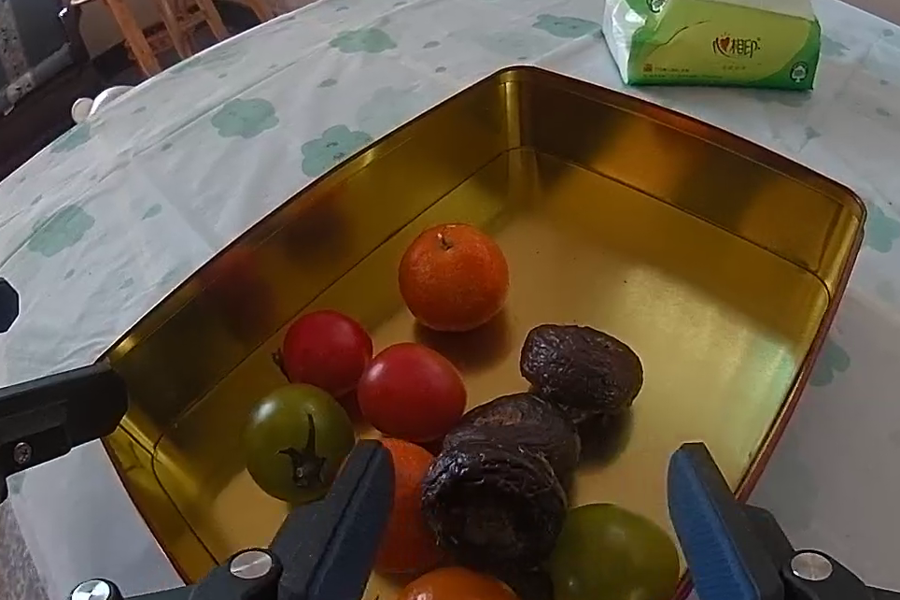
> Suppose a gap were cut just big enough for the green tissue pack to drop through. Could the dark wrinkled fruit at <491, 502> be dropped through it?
yes
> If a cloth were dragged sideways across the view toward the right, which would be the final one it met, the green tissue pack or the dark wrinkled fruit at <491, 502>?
the green tissue pack
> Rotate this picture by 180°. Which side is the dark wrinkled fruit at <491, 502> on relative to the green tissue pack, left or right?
right
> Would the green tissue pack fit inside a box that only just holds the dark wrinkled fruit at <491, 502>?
no
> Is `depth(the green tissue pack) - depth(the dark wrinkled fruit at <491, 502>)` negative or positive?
positive
